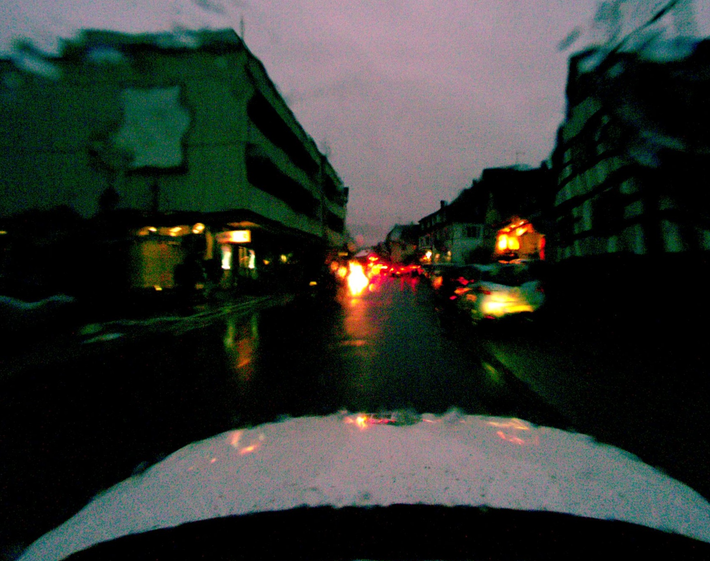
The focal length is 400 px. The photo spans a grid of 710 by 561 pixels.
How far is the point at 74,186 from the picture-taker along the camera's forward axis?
1925 centimetres

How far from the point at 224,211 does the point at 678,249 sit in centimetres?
1680

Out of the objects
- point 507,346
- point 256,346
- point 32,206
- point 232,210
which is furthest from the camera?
point 32,206

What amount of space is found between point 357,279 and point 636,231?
53262 millimetres

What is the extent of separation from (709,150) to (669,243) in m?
4.64

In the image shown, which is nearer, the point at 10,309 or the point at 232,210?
the point at 10,309

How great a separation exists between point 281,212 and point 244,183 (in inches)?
188

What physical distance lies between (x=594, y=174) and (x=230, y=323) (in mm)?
12901

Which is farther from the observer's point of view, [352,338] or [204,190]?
[204,190]

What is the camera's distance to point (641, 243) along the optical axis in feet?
33.4

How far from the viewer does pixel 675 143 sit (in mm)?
5940

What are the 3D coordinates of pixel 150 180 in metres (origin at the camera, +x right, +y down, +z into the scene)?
(-9.24, -4.51, 18.77)

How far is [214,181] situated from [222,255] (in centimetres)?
341

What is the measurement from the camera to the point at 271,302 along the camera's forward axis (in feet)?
55.0

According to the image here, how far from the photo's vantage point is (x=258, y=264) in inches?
963

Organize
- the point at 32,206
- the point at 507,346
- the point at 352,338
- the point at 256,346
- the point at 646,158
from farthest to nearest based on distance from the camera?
the point at 32,206, the point at 646,158, the point at 352,338, the point at 256,346, the point at 507,346

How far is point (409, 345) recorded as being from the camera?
7498 millimetres

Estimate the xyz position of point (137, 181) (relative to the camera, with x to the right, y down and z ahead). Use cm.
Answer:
(-987, -444, 1883)

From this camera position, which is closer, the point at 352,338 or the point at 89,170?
the point at 352,338

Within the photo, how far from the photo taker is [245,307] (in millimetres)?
14314

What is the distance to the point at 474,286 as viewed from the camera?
842 cm

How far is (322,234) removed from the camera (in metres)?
36.6

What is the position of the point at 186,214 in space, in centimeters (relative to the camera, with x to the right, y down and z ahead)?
(-761, -299, 1870)
